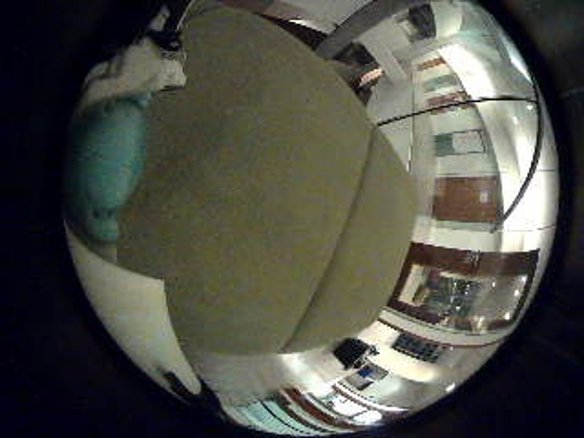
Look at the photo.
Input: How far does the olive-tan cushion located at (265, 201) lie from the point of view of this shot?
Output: From the lens, the olive-tan cushion located at (265, 201) is about 19.5 cm away.
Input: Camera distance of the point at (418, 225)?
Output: The depth of the point at (418, 225) is 142.0 cm.
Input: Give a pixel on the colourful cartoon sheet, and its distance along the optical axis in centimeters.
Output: This image doesn't seem to have a colourful cartoon sheet in it.
